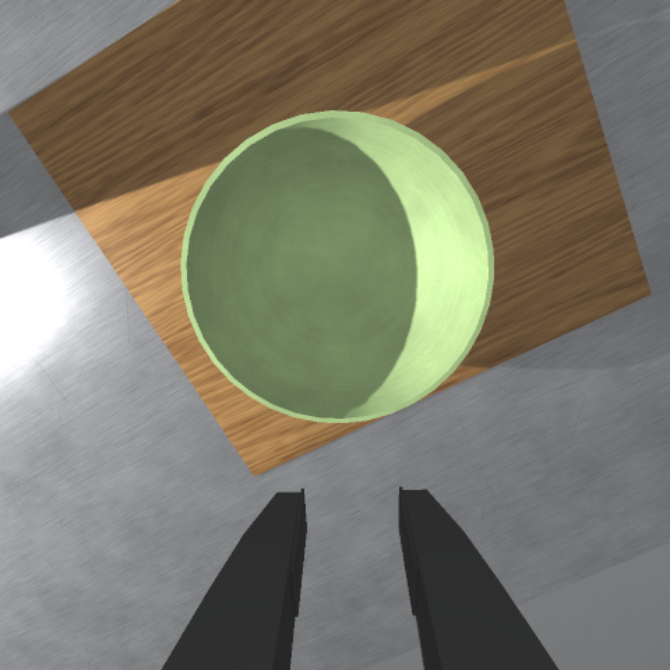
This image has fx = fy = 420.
The bowl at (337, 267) within 5 in of the fingers' ends?

no

Give the two-axis move, ignoring depth, that centers the gripper on the surface at (593, 208). Answer in a sentence.

Slide 6.3 in to the right and 2.9 in up.

how far is the hand from the surface at (427, 385) at the finger tips
Tell me briefly.

Close to 5.1 in.

left or right for the surface at (173, 454)
Tell me briefly.

Should be left.

What's the approach distance from the fingertips to the surface at (173, 454)? Tell me briefly.

Approx. 7.0 in.

Estimate how much forward motion is left before the fingertips draw level with the surface at (593, 208). Answer in a sentence.

It's 7.4 in.

